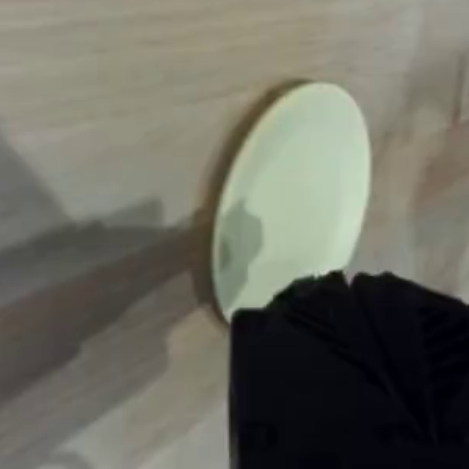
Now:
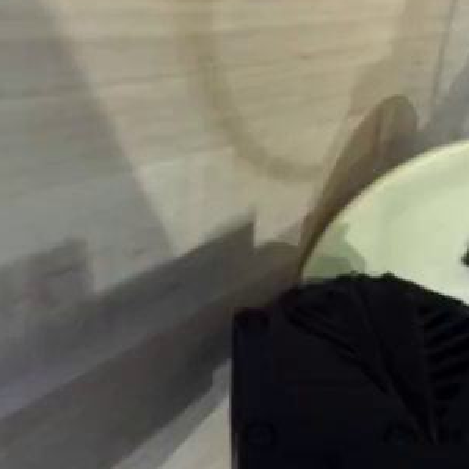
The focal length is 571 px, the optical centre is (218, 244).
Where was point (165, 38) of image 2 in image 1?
[4, 34]
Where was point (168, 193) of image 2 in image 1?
[40, 160]
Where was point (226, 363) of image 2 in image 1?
[148, 317]
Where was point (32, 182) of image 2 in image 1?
out of view
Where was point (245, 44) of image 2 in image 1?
[93, 35]
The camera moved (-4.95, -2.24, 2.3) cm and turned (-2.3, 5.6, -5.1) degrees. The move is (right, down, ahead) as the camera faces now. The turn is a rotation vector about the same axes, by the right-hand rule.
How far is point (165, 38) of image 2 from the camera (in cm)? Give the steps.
Match in image 1: (4, 34)
Lens distortion: small
With the camera's turn undone = (4, 34) rotated by (2.3, -5.6, 5.1) degrees = (-44, -24)
Shift in x = -44 - 165 = -209 px
Pixels from centre = -44 - 218 = -262 px
Depth = (focal length * move right - pixels from centre * move ahead) / shift = (571 * (-4.95) - (-262) * 2.3) / (-209) = (-2826.45 - (-602.6)) / (-209) = -2223.85 / (-209) = 10.6 cm
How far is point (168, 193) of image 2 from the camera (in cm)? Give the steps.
Match in image 1: (40, 160)
Lens distortion: small
With the camera's turn undone = (40, 160) rotated by (2.3, -5.6, 5.1) degrees = (-15, 114)
Shift in x = -15 - 168 = -183 px
Pixels from centre = -15 - 218 = -233 px
Depth = (focal length * move right - pixels from centre * move ahead) / shift = (571 * (-4.95) - (-233) * 2.3) / (-183) = (-2826.45 - (-535.9)) / (-183) = -2290.55 / (-183) = 12.5 cm
